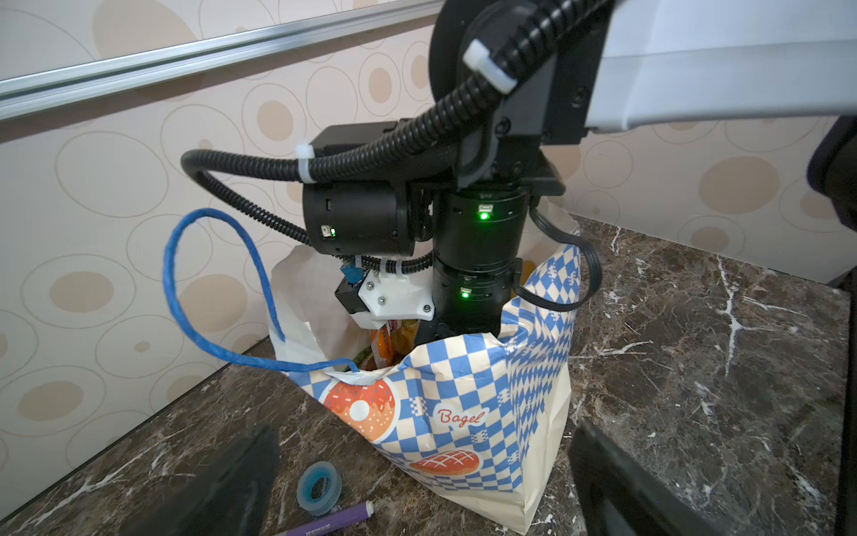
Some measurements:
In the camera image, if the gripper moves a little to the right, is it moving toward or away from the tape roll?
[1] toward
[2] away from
2
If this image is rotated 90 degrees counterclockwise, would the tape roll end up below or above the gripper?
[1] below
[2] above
1
